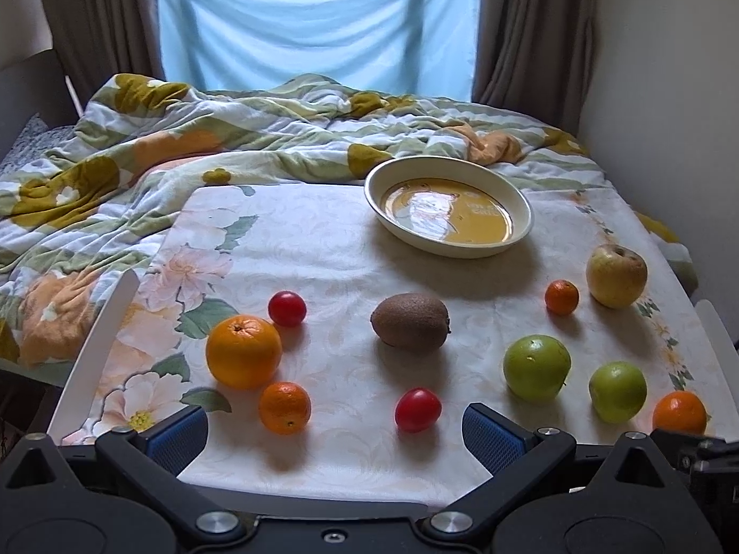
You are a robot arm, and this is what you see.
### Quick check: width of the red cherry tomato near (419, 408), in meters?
0.033m

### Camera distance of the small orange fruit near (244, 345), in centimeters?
26.9cm

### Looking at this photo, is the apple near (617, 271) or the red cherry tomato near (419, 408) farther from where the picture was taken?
the apple

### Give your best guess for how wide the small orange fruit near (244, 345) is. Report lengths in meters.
0.055m

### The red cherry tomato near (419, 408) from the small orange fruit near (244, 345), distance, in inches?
5.0in

